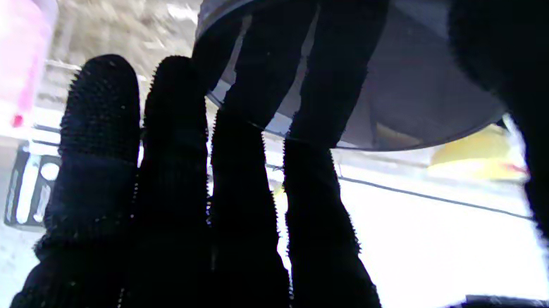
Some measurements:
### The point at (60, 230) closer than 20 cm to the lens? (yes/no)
yes

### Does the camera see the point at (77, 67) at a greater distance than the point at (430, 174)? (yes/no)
no

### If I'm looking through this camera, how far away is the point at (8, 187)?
44 cm

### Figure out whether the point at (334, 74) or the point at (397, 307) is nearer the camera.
the point at (334, 74)

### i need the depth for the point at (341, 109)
12 cm

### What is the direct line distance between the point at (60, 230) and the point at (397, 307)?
60 cm

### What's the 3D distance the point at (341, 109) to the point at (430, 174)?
60 cm

